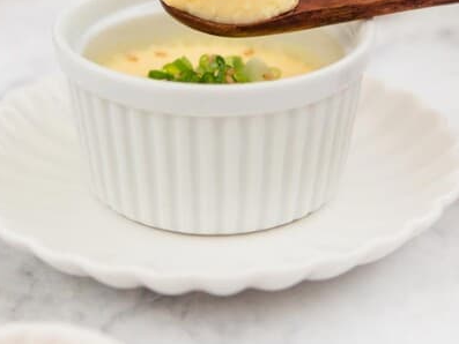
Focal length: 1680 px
### How far away does the steamed egg custard at (217,60) sit from the point where this was shot?
48.5 cm

### I'd like the distance from the camera to the white scalloped plate at (130,255).
46.7 cm

### How far back from the lens is the white ramekin at (207,126)?
46.3 cm

